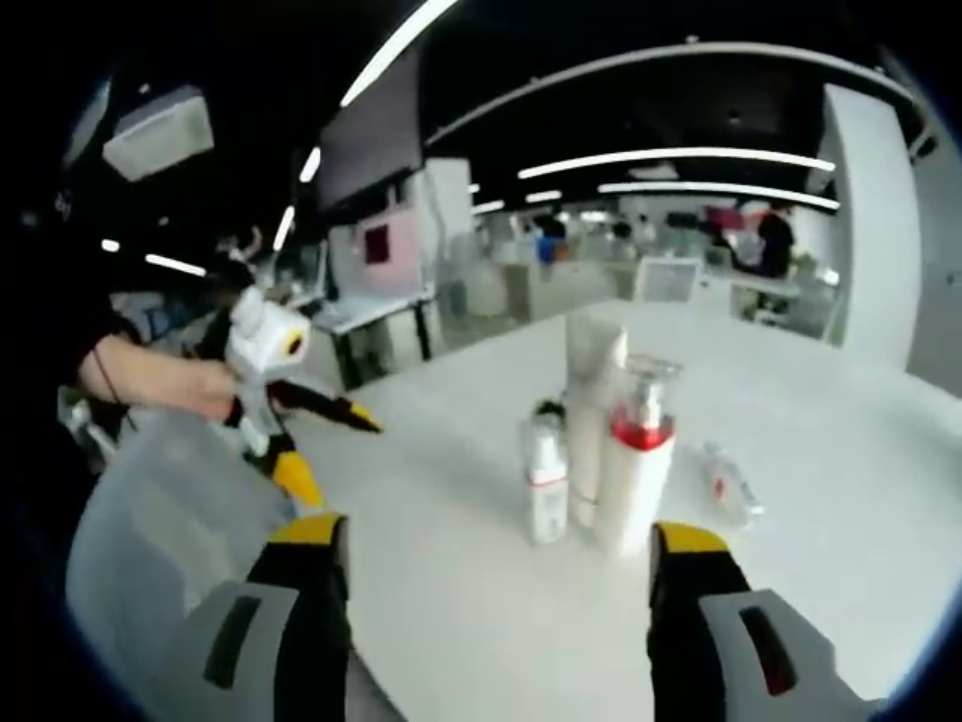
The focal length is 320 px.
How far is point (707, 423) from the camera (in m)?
0.377
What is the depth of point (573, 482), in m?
0.263
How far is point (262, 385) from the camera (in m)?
0.234
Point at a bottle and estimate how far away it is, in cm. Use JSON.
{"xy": [546, 462], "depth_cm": 20.9}
